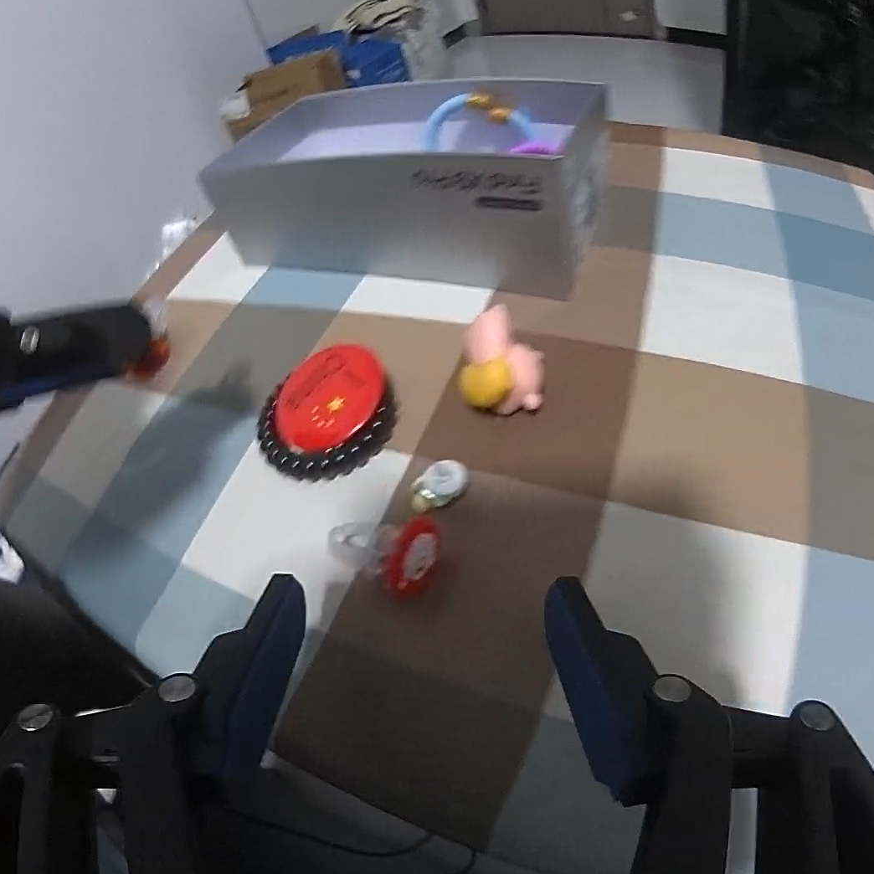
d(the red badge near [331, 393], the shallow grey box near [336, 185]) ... 9 cm
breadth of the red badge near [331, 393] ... 4 cm
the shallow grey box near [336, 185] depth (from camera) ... 19 cm
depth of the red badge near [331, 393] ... 17 cm
